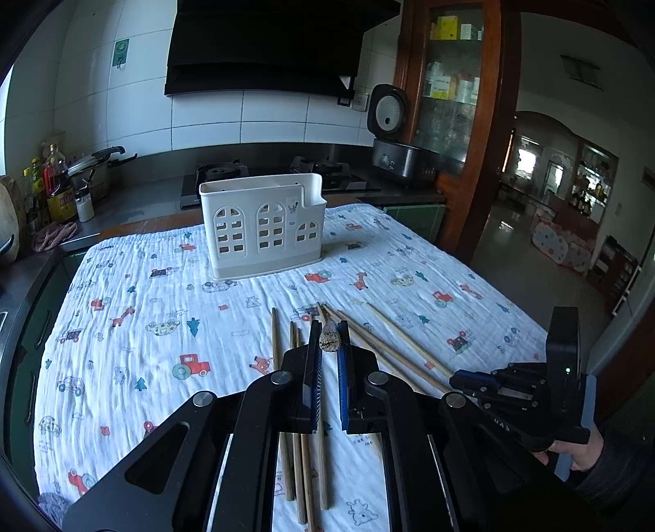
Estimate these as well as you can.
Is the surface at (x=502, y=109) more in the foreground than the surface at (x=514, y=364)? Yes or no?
No.
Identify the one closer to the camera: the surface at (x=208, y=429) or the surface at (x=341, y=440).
The surface at (x=208, y=429).
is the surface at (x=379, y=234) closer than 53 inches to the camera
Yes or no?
Yes.
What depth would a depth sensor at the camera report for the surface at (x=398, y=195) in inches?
38.0 inches.
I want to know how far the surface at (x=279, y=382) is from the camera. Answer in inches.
2.9 inches.
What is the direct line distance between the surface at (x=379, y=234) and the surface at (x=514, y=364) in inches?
16.3 inches.
